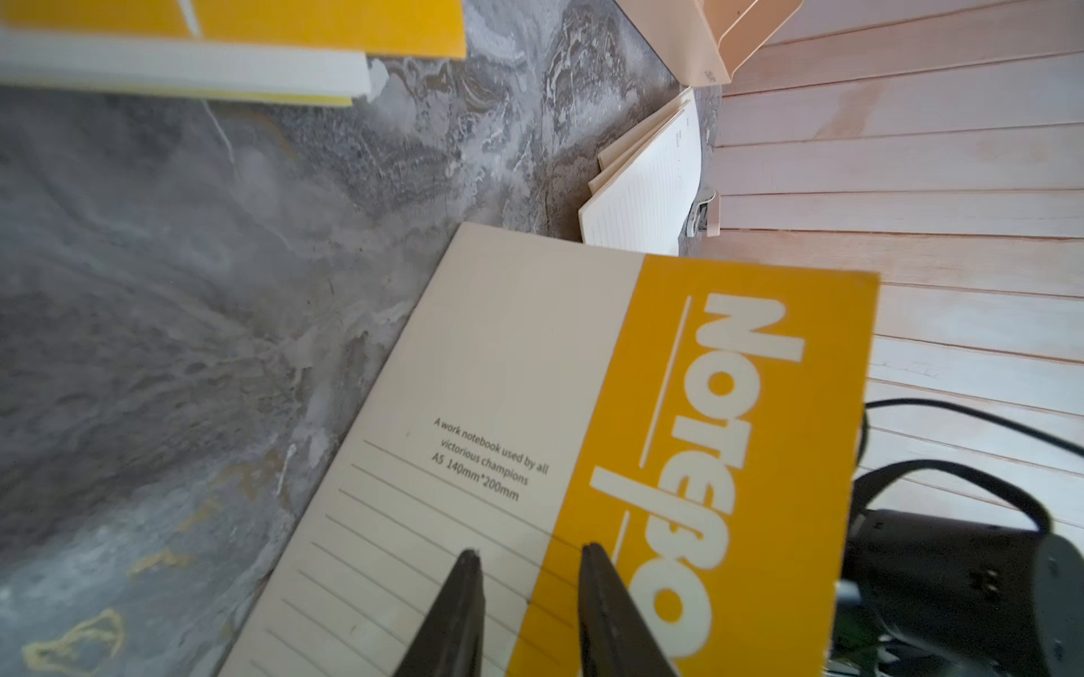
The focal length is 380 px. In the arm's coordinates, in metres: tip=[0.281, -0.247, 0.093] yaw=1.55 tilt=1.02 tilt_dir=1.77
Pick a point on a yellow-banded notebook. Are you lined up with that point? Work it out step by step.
Yellow-banded notebook: pixel (623, 400)
Spot straight below the gripper: (447, 516)
Offset right in the picture ≈ 0.034 m
Offset up in the picture ≈ 0.030 m
Picture right, in the arm's axes = (cos(yaw), sin(yaw)) = (cos(1.55), sin(1.55)) = (0.021, 1.000)
Picture up, in the arm's axes = (-sin(yaw), cos(yaw)) = (-1.000, 0.021)
Move = offset right · picture right + offset up · picture up = 0.034 · (0.021, 1.000) + 0.030 · (-1.000, 0.021) = (-0.029, 0.035) m
Target = tip + move = (0.281, -0.247) + (-0.029, 0.035) = (0.252, -0.212) m
Length of the move = √((-0.029)² + 0.035²) = 0.045 m
Lined up (within 0.02 m)? 0.045 ≥ 0.02, so no
